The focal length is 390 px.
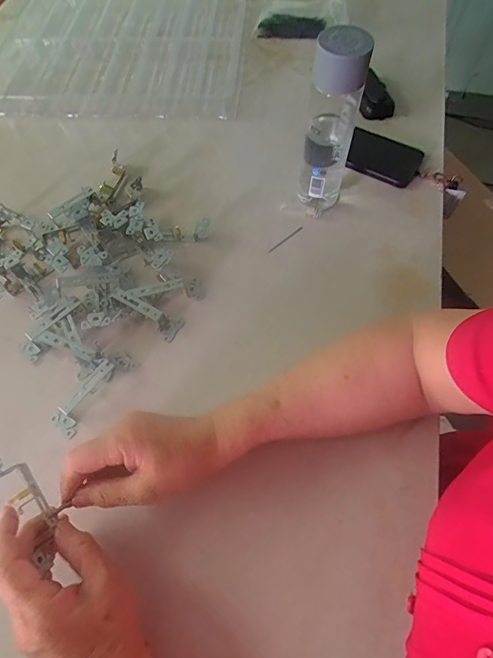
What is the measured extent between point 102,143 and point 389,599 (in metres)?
0.70

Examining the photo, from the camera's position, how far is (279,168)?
0.56 meters

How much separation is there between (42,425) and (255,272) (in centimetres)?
30.3

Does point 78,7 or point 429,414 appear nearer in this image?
point 429,414

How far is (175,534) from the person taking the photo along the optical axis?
1.201 ft

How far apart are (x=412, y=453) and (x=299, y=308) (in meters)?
0.20

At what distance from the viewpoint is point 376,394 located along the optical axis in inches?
14.32

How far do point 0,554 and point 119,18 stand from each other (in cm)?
90.2

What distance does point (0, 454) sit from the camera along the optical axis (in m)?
0.41

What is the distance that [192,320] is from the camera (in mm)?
475

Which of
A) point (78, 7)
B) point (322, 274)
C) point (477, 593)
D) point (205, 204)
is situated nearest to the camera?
point (477, 593)

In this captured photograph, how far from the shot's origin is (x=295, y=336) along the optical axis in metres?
0.46

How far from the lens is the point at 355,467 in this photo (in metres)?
0.39

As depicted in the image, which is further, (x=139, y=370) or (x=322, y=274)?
(x=322, y=274)

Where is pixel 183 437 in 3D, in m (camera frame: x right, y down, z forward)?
(-0.054, 0.092, 0.335)

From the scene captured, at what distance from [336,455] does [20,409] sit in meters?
0.34

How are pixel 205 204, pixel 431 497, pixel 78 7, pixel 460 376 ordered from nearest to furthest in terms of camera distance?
pixel 460 376, pixel 431 497, pixel 205 204, pixel 78 7

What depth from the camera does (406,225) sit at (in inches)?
20.45

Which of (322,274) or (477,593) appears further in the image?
(322,274)

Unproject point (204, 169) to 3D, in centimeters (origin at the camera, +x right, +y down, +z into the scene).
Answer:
(-6.3, -23.9, 59.1)

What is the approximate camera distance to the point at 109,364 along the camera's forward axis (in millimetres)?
428

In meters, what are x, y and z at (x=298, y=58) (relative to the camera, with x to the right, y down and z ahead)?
(0.090, -0.468, 0.682)

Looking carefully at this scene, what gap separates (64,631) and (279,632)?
0.18 metres
